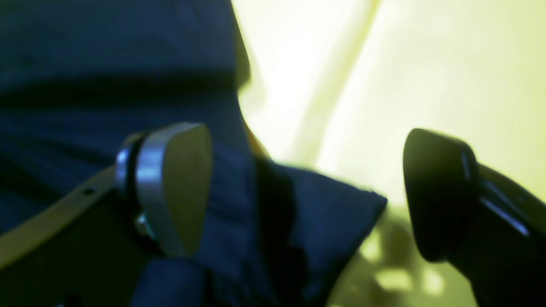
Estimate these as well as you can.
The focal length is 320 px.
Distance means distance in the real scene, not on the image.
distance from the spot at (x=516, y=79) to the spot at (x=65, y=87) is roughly two hundred ninety-two millimetres
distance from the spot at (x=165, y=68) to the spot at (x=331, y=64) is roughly one hundred thirteen millimetres
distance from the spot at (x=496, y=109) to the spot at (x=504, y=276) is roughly one hundred ninety-nine millimetres
